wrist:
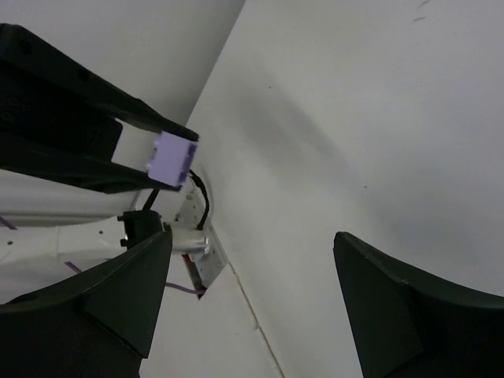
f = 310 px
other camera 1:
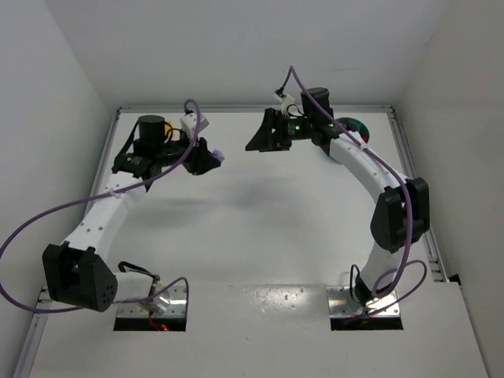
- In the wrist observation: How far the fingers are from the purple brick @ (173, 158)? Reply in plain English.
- It's 3.4 in.
